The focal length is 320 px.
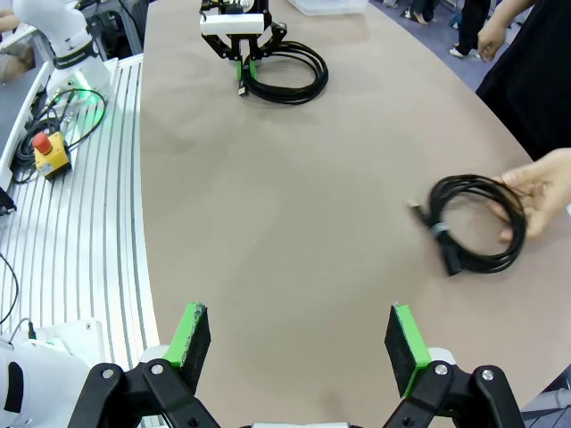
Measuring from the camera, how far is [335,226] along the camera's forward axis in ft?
1.195

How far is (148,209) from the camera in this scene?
37.7 cm

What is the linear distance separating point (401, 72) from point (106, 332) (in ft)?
2.227

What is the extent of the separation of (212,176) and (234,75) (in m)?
0.230

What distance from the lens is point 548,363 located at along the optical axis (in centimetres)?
26.4

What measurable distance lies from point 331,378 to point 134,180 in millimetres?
514

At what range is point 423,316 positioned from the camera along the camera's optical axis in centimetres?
30.7

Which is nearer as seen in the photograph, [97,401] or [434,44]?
[97,401]

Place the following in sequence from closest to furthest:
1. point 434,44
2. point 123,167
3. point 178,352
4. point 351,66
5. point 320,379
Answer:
point 178,352
point 320,379
point 351,66
point 123,167
point 434,44

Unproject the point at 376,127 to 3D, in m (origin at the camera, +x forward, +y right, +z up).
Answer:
(0.451, 0.131, 0.138)

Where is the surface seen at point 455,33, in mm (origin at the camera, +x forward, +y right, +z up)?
(2583, 1717, 1914)

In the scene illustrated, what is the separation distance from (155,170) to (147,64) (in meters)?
0.312

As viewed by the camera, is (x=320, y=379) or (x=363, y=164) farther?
(x=363, y=164)

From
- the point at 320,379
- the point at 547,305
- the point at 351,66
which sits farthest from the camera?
the point at 351,66

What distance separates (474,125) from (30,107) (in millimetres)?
1130

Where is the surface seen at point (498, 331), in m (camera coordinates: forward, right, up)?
(0.292, 0.236, -0.124)

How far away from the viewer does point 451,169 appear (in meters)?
0.410

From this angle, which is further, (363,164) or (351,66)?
(351,66)

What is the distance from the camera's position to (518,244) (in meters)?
0.321

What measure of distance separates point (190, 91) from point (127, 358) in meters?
0.442

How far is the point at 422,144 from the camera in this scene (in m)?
0.434

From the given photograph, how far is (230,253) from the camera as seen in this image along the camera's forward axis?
346 millimetres

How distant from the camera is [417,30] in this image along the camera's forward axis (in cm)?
251.1
